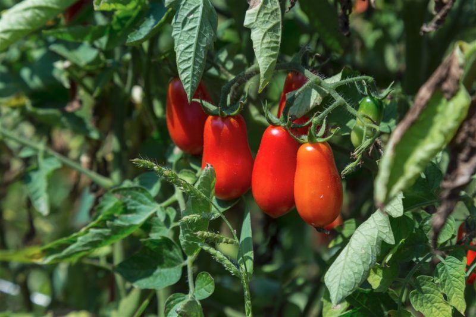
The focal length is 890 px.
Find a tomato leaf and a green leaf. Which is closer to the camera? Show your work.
Tomato leaf: at (420, 143), depth ≈ 57.6 cm
Green leaf: at (105, 225), depth ≈ 83.6 cm
Compare the depths: 57.6 < 83.6
Closer: tomato leaf
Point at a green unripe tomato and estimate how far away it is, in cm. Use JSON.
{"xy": [368, 113], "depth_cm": 73.2}
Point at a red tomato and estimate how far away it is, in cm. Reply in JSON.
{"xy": [275, 172], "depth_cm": 74.1}
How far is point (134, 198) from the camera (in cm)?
83.4
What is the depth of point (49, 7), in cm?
84.2
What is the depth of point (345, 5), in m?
0.796
